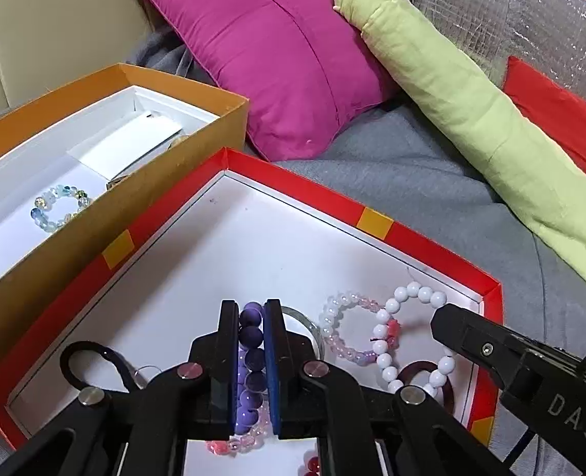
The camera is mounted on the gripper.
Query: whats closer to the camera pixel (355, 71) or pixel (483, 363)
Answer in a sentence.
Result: The nearer one is pixel (483, 363).
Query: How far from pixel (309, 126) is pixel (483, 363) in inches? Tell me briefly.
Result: Around 11.0 inches, point to point.
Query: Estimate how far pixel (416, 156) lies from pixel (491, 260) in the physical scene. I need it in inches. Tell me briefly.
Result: approx 7.0 inches
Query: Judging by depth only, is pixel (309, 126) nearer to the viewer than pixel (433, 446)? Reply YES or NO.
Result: NO
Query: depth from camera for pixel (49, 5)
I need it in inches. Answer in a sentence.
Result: The camera is 9.0 inches from pixel (49, 5).
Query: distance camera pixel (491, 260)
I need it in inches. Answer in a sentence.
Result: It's about 11.7 inches away.
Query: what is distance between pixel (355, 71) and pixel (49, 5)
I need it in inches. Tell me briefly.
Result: roughly 16.5 inches
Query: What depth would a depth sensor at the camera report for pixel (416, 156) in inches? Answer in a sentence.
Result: It's about 16.0 inches away.
